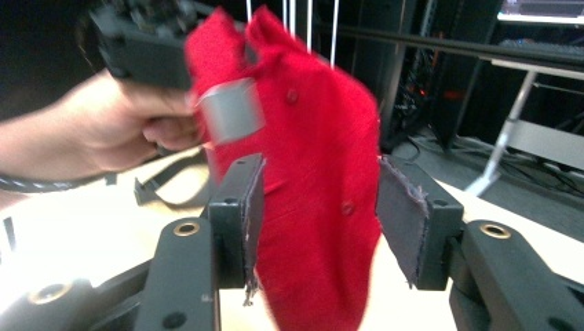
[request] The point at (116,311) vs the point at (471,33), which is nearer the lens?
[reply] The point at (116,311) is in front.
[request] Next: the point at (193,18) or the point at (294,231), which is closer to the camera?
[reply] Going with the point at (294,231).
[request] What's the distance from my viewpoint to the point at (540,65)? Give it in inches. No need to be exact.
[reply] Looks like 37 inches.
[request] Judge whether the point at (437,83) lies more than 200 inches away from the camera.
[reply] no
[request] I want to know how far the point at (561,68) is from the camera. Give it in inches. No need to be exact.
[reply] Looks like 36 inches.
[request] Taking depth into account, what's the distance between the point at (561,68) and the point at (193,18)? Give it in inches. No need to be exact.
[reply] Straight line: 46 inches.
[request] How far from the point at (294,231) is the point at (116,311)? Give it in inches. No need to be exact.
[reply] About 5 inches.
[request] So how far is the point at (540,65) from the point at (471,33)? Give it in inches. No need to be exact.
[reply] I'd say 30 inches.
